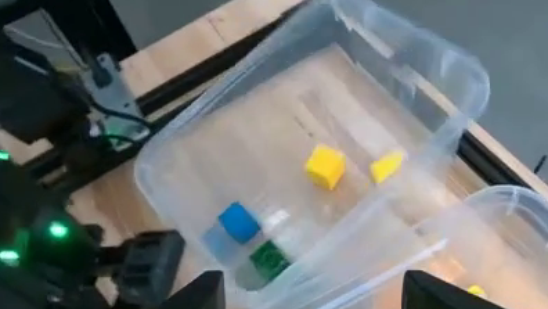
the yellow block @ (325, 166) width across:
4.0 cm
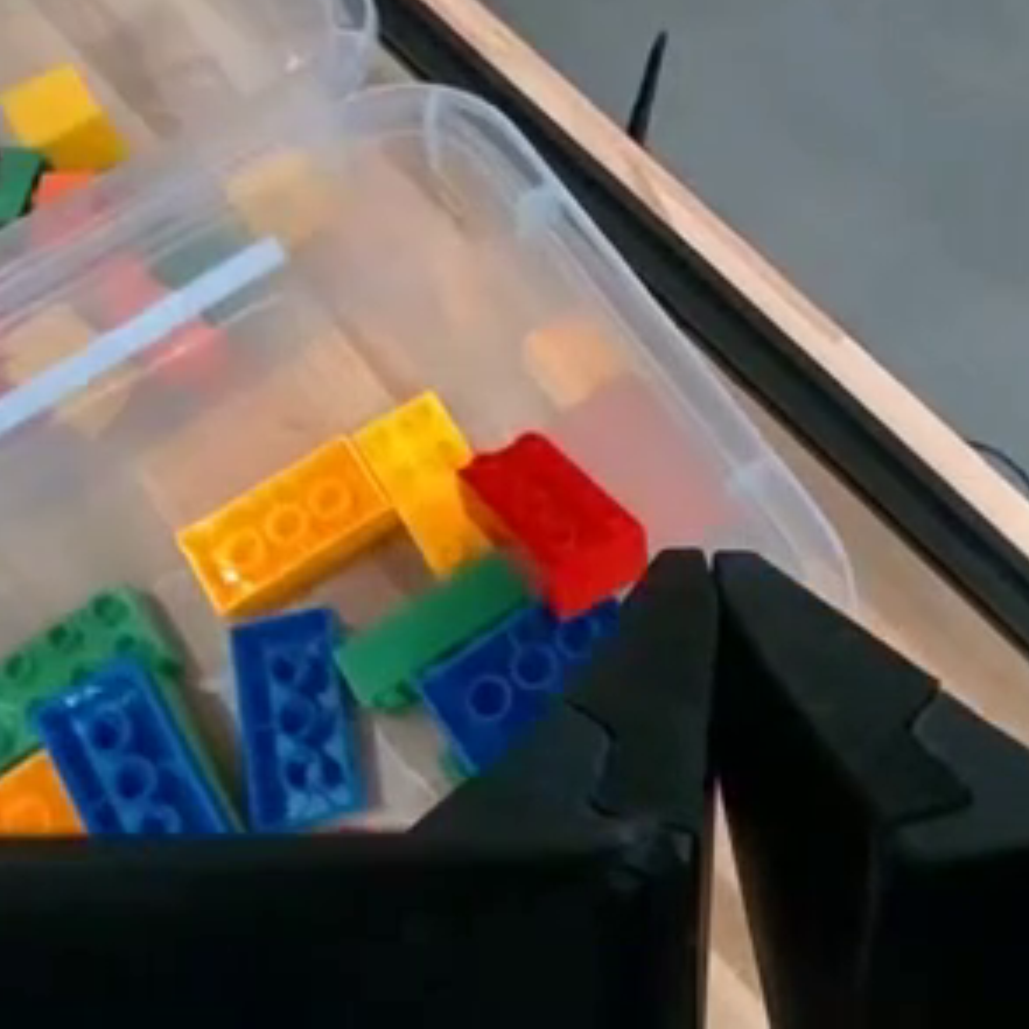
the small orange block @ (306, 519) width across:
3.7 cm
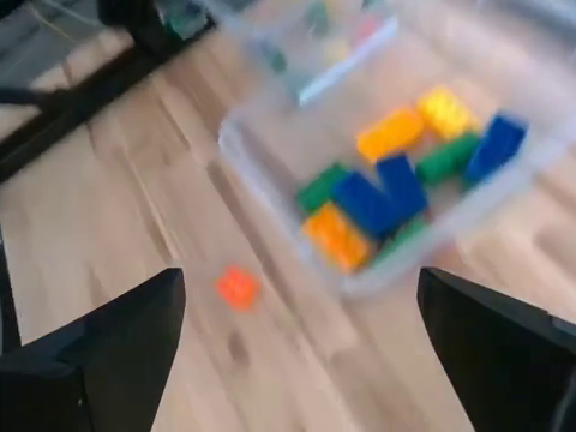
the long blue block @ (499, 144) width across:
2.8 cm
